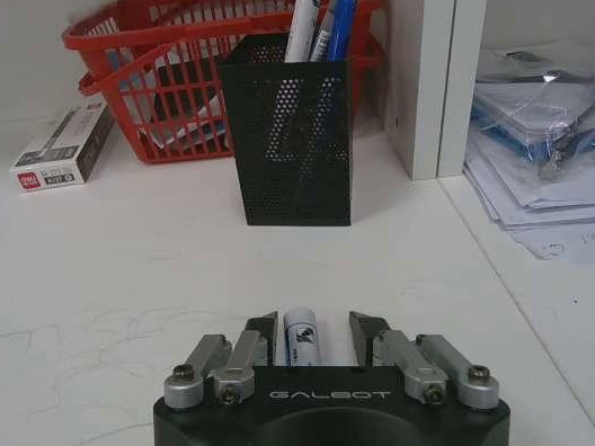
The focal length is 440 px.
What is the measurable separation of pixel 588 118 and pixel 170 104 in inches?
12.29

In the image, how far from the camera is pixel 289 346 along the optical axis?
0.207m

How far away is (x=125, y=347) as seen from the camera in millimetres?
229

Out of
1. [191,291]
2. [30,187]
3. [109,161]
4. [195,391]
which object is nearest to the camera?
[195,391]

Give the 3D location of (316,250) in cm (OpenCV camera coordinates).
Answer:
(1.2, 1.7, 27.9)

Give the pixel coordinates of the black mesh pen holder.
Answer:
[287,144]

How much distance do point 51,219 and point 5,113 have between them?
0.267 meters

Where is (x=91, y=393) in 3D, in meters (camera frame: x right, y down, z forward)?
(-0.099, 0.082, 0.208)

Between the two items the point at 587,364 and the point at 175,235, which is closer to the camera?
the point at 587,364

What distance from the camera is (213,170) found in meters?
0.376

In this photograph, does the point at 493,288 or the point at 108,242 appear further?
the point at 108,242

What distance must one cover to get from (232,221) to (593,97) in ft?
0.937

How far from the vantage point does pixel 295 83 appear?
0.790 ft

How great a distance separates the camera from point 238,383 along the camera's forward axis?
0.120 meters

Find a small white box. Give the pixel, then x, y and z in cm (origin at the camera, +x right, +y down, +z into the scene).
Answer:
(65, 146), at (-20.6, -6.8, 38.9)

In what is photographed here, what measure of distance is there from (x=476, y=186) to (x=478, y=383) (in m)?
0.216

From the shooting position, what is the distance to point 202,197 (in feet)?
1.121

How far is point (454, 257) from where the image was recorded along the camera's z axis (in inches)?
10.32

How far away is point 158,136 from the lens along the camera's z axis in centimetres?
37.3

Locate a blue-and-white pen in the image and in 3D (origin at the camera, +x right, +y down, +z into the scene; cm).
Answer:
[300,333], at (0.1, 5.3, 20.8)
